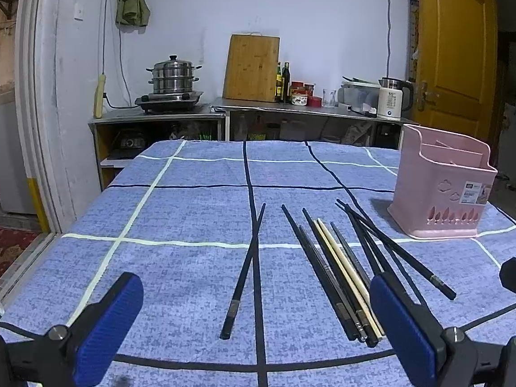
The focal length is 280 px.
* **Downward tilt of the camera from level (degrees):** 25°
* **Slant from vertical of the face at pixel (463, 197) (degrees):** 2°
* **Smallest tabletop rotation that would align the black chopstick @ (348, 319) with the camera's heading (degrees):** 16°
